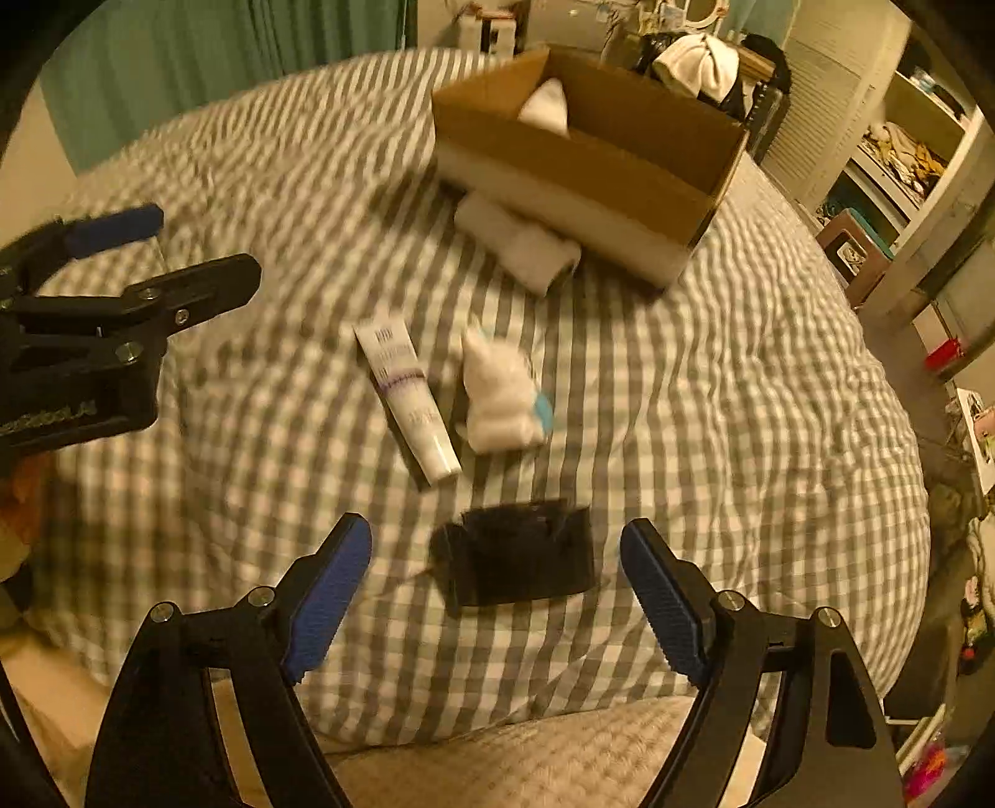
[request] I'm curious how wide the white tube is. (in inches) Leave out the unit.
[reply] 1.0
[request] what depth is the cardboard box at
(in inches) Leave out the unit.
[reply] 7.1
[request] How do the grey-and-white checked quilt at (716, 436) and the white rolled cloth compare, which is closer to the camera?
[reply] grey-and-white checked quilt
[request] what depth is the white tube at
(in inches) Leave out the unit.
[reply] 8.1
